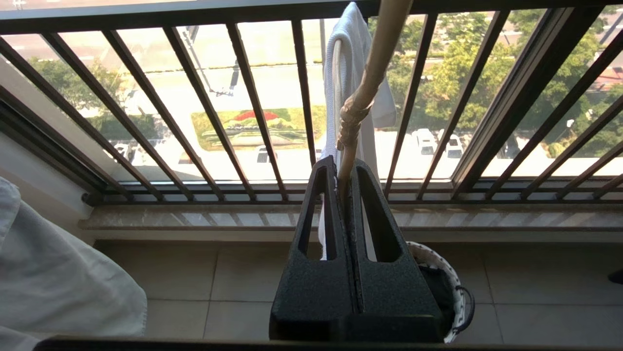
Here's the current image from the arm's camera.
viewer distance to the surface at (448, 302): 95 cm
